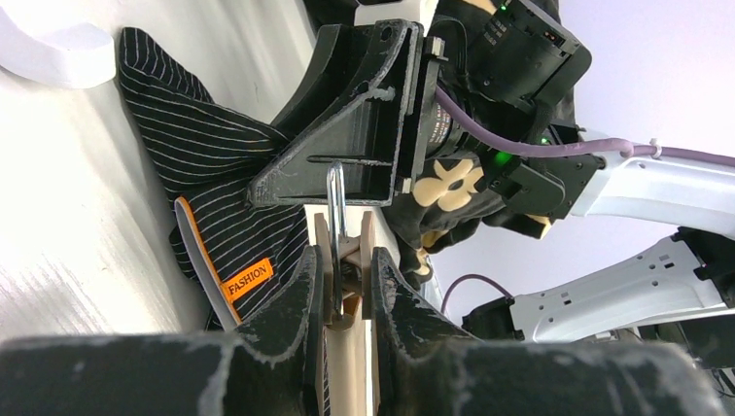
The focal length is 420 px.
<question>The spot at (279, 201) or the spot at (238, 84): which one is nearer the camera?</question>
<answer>the spot at (279, 201)</answer>
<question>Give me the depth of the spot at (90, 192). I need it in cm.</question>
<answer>16.6 cm</answer>
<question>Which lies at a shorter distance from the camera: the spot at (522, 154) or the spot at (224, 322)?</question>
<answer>the spot at (224, 322)</answer>
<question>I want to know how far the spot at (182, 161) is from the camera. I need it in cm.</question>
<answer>19.6 cm</answer>
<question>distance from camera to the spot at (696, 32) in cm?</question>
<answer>63.2 cm</answer>
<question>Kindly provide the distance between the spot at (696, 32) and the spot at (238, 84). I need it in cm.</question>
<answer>69.5 cm</answer>
